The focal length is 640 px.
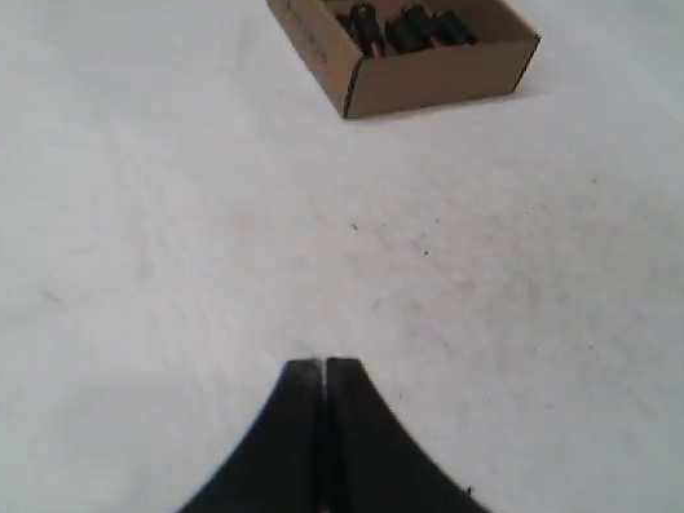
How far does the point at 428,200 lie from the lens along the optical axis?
1.299 feet

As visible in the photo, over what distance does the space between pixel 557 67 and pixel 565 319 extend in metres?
0.258

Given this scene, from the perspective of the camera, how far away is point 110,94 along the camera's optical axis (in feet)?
1.315

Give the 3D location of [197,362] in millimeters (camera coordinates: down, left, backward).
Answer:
(49, 67, -296)

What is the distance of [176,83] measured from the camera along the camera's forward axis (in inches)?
16.56

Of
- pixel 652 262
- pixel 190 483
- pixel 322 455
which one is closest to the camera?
pixel 322 455

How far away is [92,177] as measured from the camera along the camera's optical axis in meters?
0.354

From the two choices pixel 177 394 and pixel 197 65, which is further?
pixel 197 65

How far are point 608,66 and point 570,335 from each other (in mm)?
294

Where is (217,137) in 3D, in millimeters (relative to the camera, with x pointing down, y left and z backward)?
(-75, 78, -394)

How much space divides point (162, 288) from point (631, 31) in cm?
49.9

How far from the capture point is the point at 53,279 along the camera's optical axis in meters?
0.307

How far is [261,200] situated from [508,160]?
0.580 ft

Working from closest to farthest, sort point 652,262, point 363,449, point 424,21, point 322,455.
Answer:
1. point 363,449
2. point 322,455
3. point 652,262
4. point 424,21

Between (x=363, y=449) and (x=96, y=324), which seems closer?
(x=363, y=449)

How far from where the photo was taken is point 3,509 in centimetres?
24.2

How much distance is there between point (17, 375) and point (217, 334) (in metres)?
0.087

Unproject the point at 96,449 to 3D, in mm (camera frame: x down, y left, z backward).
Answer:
(79, 100, -263)

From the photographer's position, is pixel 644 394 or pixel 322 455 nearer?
pixel 322 455

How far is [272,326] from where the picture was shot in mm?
316

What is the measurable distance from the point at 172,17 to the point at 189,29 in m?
0.019

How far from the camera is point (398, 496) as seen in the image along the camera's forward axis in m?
0.075

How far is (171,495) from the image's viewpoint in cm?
25.8
